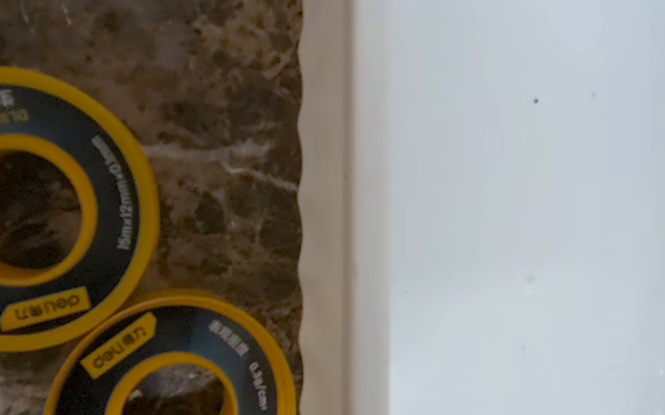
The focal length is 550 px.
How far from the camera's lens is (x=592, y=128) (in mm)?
166

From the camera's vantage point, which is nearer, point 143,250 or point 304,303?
point 143,250

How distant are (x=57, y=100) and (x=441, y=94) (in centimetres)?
9.3

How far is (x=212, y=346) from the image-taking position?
0.130 meters

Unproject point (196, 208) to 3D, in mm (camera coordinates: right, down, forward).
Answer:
(-35, 1, 145)

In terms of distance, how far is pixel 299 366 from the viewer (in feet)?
0.507

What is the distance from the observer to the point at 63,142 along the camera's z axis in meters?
0.120

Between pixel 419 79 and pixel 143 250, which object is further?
pixel 419 79

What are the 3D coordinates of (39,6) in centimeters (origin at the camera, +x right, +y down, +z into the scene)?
(-6.7, -4.2, 13.4)

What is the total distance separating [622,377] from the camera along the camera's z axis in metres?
0.172

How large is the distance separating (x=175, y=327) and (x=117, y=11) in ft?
0.237

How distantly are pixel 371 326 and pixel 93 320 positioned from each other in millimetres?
73

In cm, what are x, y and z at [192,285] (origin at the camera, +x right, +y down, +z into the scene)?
(-3.6, 1.9, 14.5)

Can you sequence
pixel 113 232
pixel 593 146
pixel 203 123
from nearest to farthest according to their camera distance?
pixel 113 232 → pixel 203 123 → pixel 593 146

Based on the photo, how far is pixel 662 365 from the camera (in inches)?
6.91

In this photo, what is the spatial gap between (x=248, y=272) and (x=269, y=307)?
0.011 meters

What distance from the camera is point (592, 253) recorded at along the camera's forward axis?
0.168 meters

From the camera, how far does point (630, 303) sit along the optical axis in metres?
0.172

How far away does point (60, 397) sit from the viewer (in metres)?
0.120

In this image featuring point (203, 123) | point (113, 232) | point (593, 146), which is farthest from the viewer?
point (593, 146)

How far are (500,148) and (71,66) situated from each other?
0.369ft
